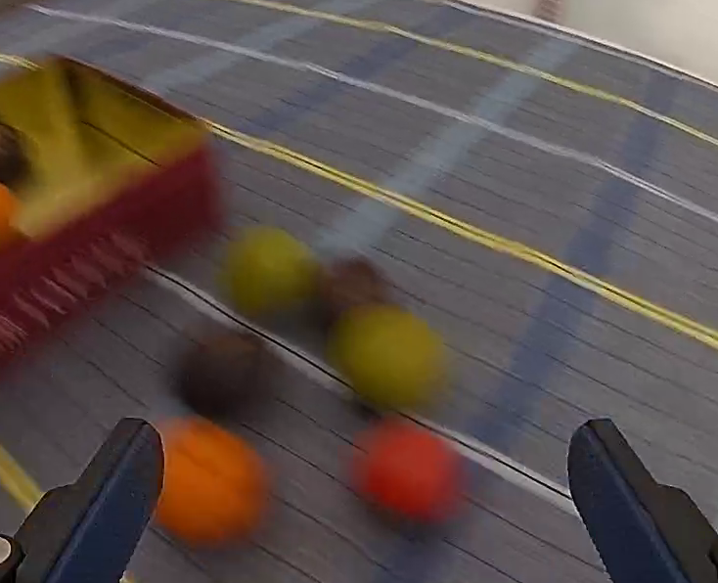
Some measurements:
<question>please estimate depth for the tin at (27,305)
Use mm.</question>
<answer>212 millimetres.</answer>
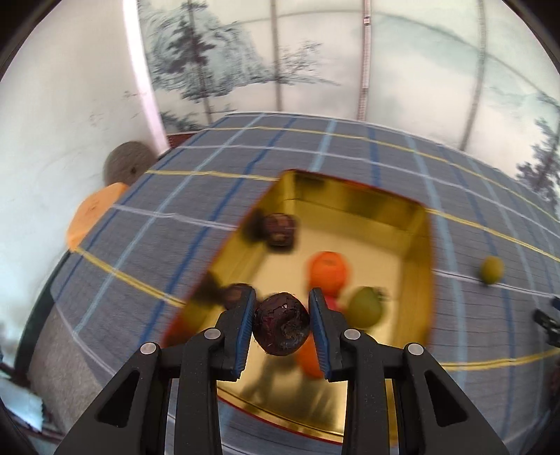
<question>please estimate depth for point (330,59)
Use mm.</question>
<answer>671 millimetres.</answer>
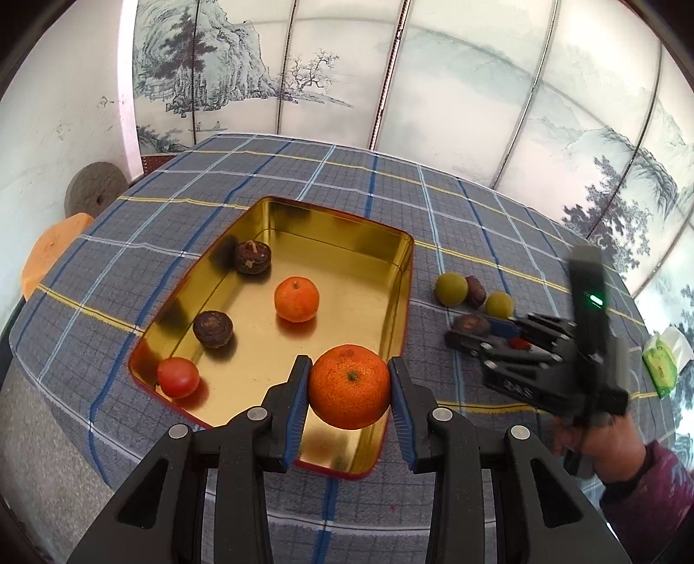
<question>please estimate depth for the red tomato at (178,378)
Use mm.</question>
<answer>154 millimetres.</answer>
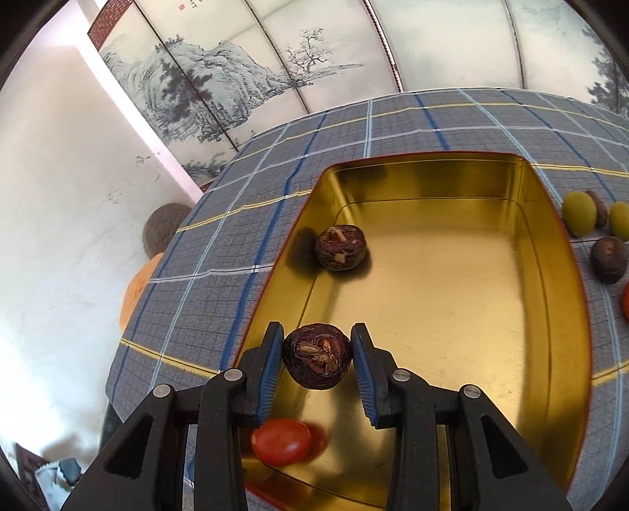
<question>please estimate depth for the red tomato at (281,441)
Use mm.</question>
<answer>101 millimetres.</answer>
